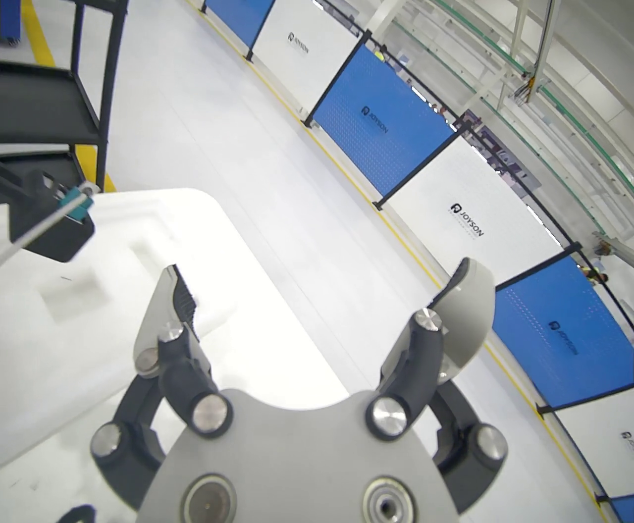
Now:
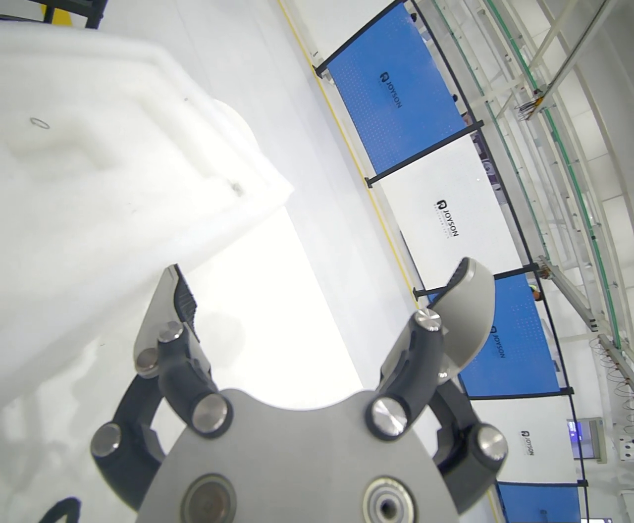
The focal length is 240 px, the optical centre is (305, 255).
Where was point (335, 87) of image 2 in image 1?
[324, 132]
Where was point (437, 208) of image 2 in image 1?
[452, 213]
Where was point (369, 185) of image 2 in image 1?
[379, 208]
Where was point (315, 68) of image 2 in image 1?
[303, 122]
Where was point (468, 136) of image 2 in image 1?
[461, 138]
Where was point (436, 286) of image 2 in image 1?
hidden
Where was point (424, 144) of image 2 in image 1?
[421, 157]
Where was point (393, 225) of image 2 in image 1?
[414, 240]
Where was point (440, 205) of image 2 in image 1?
[454, 209]
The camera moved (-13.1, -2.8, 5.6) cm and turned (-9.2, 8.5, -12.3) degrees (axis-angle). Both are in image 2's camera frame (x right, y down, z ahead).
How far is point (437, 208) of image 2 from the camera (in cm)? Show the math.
In image 1: (452, 213)
Lens distortion: too large to triangulate
Depth: about 250.5 cm
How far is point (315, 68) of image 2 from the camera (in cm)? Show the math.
In image 1: (303, 122)
Lens distortion: too large to triangulate
Depth: about 274.8 cm
